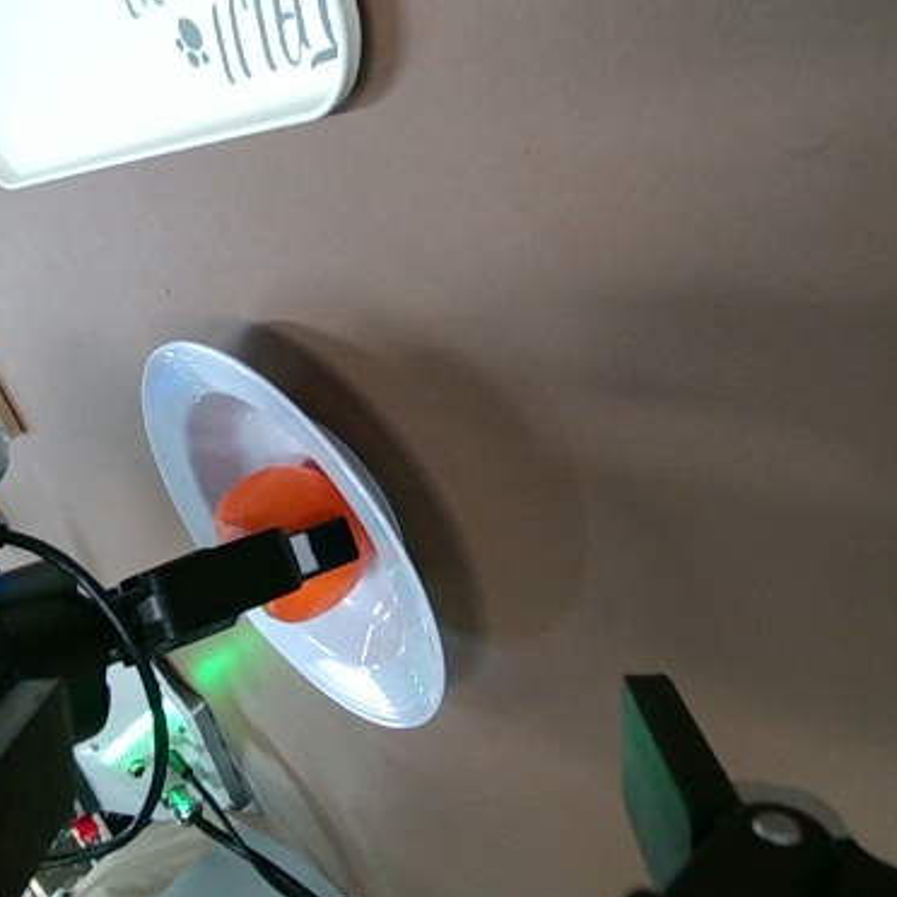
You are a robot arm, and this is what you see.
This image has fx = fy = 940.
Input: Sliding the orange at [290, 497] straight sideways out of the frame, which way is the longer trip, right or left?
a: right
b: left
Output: a
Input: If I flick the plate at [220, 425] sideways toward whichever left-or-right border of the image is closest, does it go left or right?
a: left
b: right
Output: a
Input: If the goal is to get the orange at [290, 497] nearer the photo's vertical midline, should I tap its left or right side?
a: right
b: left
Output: b
